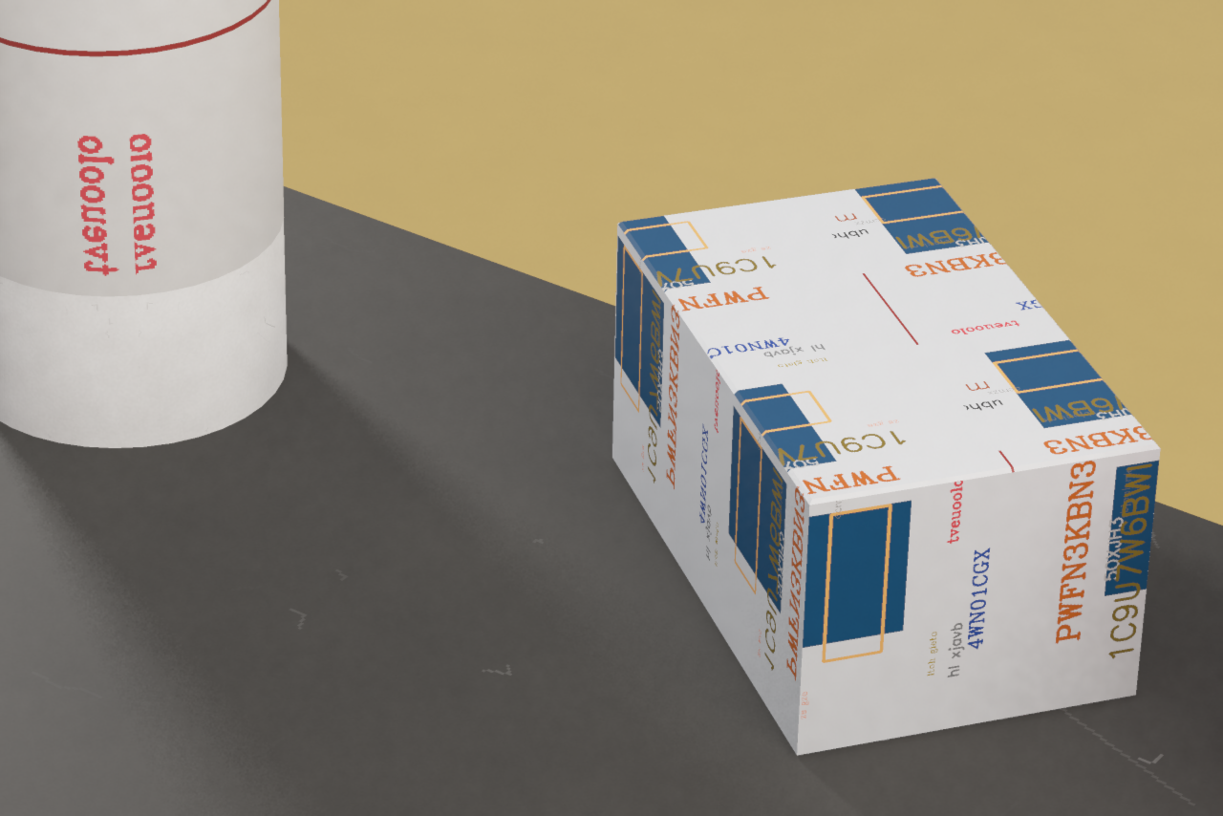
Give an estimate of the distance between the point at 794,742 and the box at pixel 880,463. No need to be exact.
6 cm
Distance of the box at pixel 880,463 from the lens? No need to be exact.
85 cm
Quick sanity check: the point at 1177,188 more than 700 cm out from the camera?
no
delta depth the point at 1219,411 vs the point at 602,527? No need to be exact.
180 cm
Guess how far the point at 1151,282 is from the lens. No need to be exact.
289 cm
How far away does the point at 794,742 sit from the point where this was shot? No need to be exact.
87 cm
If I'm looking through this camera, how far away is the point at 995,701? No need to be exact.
88 cm
